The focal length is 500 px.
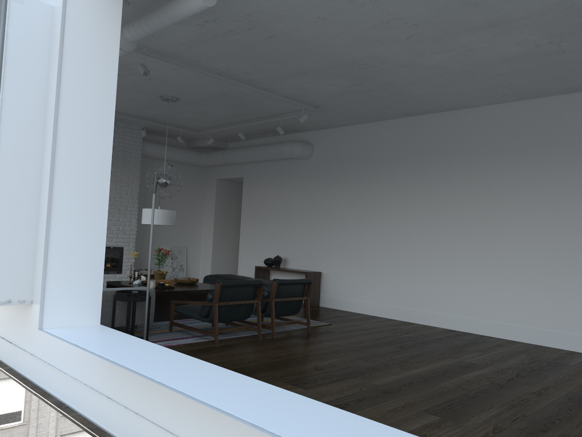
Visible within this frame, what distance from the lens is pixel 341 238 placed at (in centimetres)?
882

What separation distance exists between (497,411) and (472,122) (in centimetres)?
469

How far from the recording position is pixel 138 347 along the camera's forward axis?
257 centimetres

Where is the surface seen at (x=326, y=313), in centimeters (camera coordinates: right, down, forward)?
(58, 154, 818)

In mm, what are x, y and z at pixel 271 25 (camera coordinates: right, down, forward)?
(-184, -1859, 4869)

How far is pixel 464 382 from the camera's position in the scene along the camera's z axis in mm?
4482

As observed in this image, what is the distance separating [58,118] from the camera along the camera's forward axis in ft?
9.61

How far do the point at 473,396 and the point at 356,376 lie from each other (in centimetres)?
98

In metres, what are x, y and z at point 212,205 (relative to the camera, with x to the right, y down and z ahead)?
(-1.78, -0.29, 11.49)

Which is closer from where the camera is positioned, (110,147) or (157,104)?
(110,147)

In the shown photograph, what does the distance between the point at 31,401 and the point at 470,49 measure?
49.1 ft

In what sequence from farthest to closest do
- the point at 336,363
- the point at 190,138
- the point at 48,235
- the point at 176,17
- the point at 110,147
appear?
the point at 190,138, the point at 336,363, the point at 176,17, the point at 110,147, the point at 48,235

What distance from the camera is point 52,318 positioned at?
115 inches

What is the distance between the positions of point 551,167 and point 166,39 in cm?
498

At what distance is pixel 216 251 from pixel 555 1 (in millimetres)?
8705

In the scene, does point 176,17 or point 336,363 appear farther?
point 336,363

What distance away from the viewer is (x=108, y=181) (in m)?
3.15

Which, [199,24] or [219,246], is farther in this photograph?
[219,246]

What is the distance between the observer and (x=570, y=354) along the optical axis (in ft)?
19.6

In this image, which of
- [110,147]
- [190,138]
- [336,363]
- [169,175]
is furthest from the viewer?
[190,138]

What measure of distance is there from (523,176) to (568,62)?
69.5 inches

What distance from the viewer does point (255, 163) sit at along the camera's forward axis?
10.6 m

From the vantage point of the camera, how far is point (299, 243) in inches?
375
